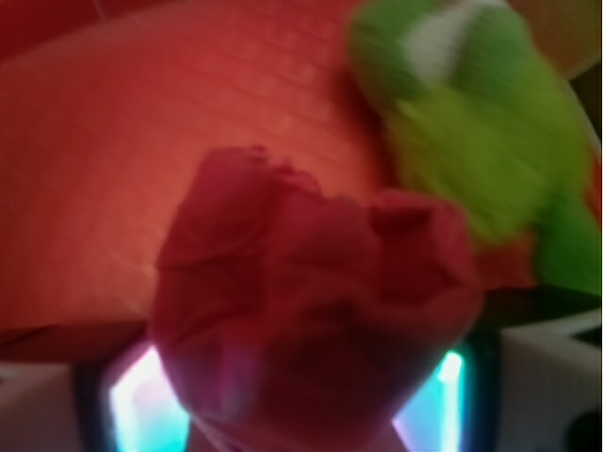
What depth does the camera see the spot at pixel (163, 143) at? Answer in a sentence.
Answer:
Relative to the camera, the spot at pixel (163, 143) sits at a depth of 7.2 cm.
what depth is the spot at pixel (179, 95) at
Answer in a sentence.
Answer:
From the look of it, the spot at pixel (179, 95) is 7.4 cm from the camera.
Can you tell how far the spot at pixel (128, 260) is from the camera? Answer in a sentence.
Answer:
Along the camera's viewing axis, the spot at pixel (128, 260) is 6.7 cm out.
I want to know how far the spot at pixel (119, 29) is from the camera. Answer in a sentence.
Answer:
Looking through the camera, the spot at pixel (119, 29) is about 7.3 cm away.
From where this photo was taken, how far away is the spot at pixel (198, 105)? Answer in a sentence.
Answer:
From the look of it, the spot at pixel (198, 105) is 7.4 cm from the camera.
camera to the spot at pixel (17, 143) distance pls
Answer in a sentence.
Answer:
Relative to the camera, the spot at pixel (17, 143) sits at a depth of 6.6 cm.
Distance from camera to the spot at pixel (318, 74): does it exceed 10 cm? Return a boolean.
Answer:
False
